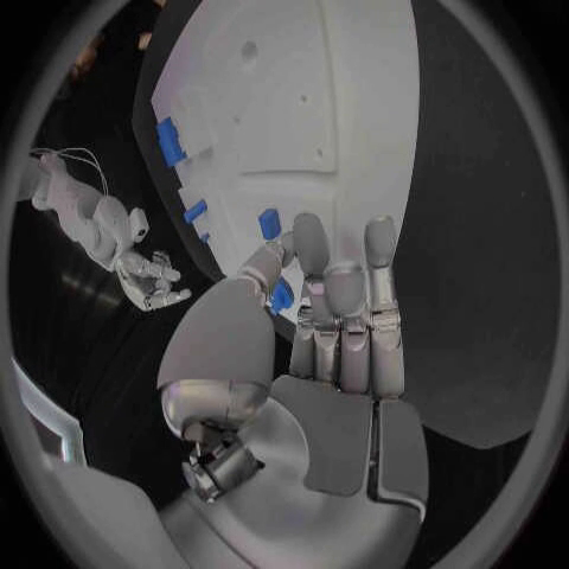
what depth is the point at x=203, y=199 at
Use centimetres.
Close to 22.1 cm.

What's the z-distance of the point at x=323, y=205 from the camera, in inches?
Approximately 4.9 in.

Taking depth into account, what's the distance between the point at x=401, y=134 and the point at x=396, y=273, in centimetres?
Straight line: 9.3 cm.

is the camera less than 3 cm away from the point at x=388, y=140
no

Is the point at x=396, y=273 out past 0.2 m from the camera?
no

